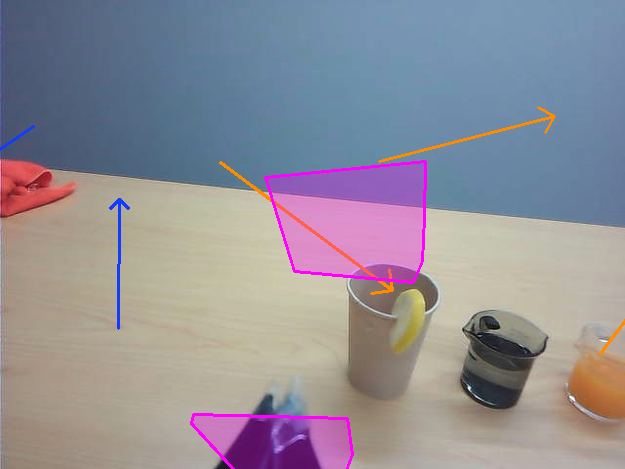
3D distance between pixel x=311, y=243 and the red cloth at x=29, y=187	435 mm
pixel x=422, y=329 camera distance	327 mm
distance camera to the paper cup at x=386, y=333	321 mm
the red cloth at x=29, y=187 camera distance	666 mm
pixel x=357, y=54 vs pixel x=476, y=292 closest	pixel x=476, y=292
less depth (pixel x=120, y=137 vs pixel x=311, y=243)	pixel x=311, y=243
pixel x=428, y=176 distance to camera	721 mm
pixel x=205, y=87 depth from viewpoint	695 mm
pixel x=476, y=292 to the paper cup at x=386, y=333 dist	242 mm
